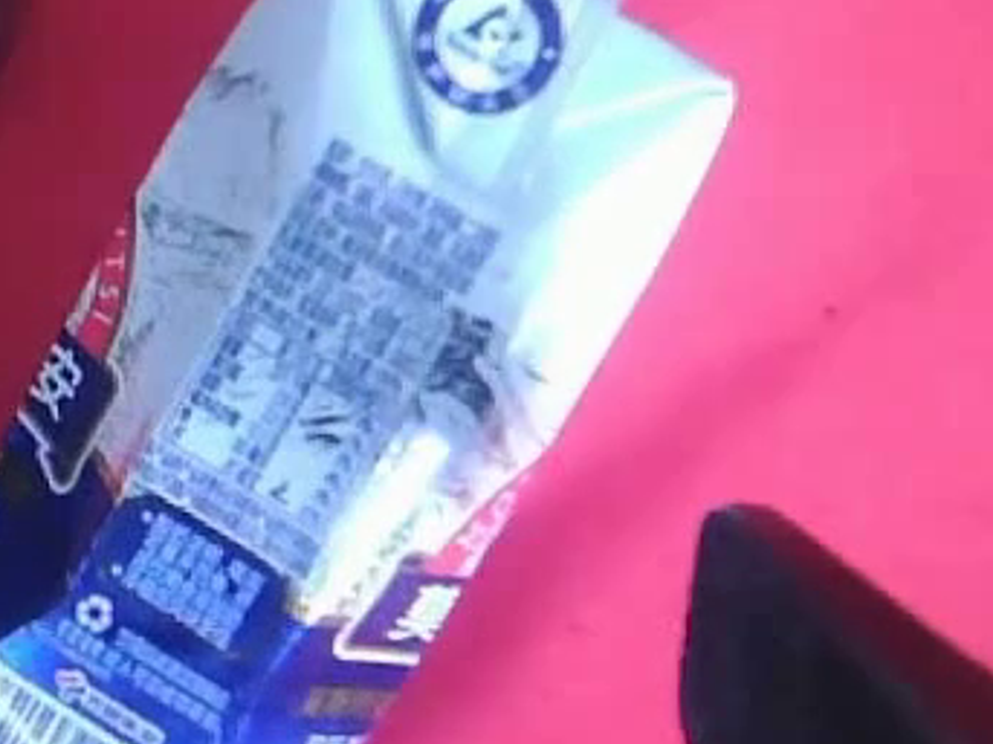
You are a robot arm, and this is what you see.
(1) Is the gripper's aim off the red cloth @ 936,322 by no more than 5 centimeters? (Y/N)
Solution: N.
